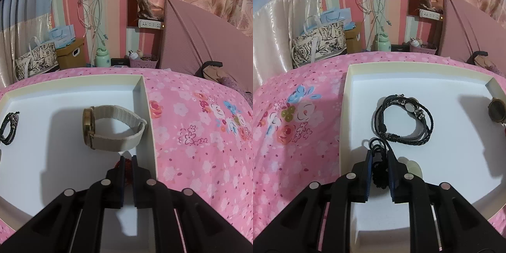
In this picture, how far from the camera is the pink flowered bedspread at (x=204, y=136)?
14.7 cm
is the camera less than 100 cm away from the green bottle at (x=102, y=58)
Yes
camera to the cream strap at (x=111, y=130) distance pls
16.0 cm
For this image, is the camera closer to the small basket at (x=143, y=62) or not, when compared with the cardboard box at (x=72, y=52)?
No
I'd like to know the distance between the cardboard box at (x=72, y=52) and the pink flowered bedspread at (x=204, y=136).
79.2 cm
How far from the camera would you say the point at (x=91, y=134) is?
11.6 cm
